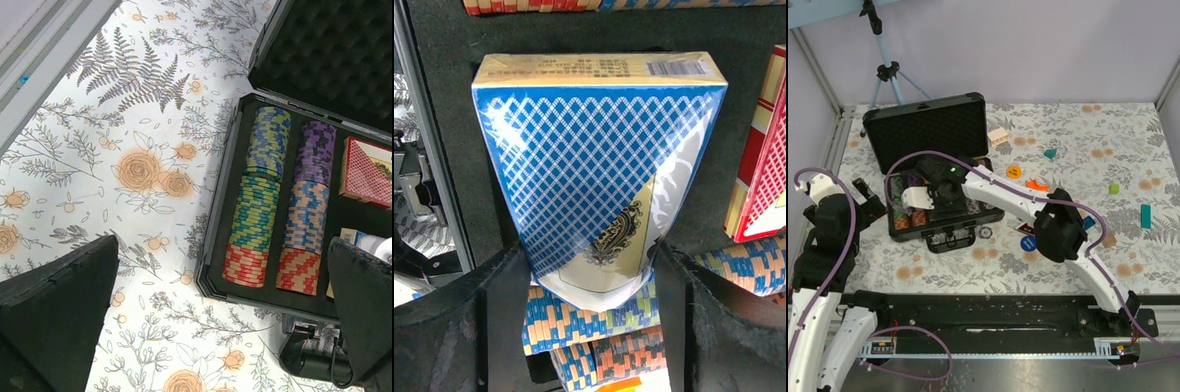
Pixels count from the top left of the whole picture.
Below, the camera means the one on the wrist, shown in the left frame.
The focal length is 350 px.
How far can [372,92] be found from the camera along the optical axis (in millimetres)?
352

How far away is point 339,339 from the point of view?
33.9cm

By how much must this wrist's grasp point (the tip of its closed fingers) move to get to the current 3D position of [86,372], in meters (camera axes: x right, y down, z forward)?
(-0.047, 0.038, -0.030)

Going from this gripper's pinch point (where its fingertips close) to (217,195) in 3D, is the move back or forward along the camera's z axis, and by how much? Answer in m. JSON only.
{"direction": "forward", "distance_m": 0.192}

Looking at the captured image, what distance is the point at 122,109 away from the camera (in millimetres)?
387

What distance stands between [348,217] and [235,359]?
0.182 m

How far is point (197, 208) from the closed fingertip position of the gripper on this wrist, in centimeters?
22.5

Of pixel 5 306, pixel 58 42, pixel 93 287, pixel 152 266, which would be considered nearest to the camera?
pixel 5 306

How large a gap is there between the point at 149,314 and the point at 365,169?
0.263m

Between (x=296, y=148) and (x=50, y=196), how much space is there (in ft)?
0.814

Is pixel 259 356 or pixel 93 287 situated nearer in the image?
pixel 93 287

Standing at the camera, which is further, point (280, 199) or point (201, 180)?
point (201, 180)

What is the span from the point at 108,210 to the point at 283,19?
237mm

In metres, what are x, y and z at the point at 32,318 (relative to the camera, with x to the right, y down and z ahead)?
(-0.039, 0.029, 0.087)

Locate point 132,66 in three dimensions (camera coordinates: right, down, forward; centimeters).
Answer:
(-7.0, -14.5, 40.1)

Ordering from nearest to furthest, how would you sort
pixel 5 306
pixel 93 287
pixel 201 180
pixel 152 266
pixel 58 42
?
pixel 5 306
pixel 93 287
pixel 152 266
pixel 201 180
pixel 58 42

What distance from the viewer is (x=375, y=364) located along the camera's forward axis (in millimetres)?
95

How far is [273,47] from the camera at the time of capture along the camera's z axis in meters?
0.315

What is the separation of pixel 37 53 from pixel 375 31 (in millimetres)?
355

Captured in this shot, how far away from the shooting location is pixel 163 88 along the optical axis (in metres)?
0.401

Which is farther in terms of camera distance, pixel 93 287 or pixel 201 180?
pixel 201 180

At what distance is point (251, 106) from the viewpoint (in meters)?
0.356

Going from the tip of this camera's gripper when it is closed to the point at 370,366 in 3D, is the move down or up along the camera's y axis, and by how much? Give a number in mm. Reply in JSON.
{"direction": "down", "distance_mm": 30}

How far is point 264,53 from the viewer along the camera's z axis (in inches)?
12.55

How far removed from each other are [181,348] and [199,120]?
241 millimetres

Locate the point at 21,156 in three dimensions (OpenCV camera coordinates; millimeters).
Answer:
(-169, -38, 356)

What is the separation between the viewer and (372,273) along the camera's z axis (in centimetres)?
9.7
